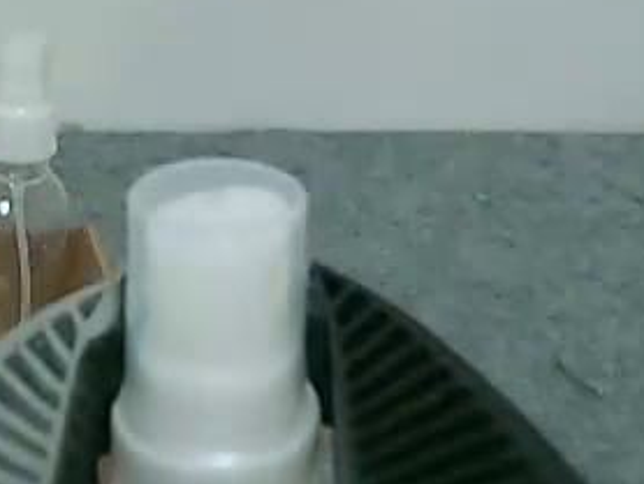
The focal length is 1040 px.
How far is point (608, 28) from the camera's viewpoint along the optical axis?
64.8cm

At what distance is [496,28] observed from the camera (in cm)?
61.4

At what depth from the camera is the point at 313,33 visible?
0.569m

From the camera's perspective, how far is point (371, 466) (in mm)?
98

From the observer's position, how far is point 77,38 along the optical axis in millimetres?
530

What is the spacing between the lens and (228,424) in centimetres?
11.7

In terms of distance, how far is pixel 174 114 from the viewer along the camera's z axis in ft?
1.922

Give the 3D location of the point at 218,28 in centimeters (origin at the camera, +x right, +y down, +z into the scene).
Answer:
(-5.5, -11.4, 54.9)

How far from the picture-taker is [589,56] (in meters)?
0.656

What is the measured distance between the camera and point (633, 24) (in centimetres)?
65.4

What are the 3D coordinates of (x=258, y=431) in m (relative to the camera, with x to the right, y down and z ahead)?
(-0.007, 0.021, 0.118)

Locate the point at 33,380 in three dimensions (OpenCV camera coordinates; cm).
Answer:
(-2.9, 1.4, 10.5)
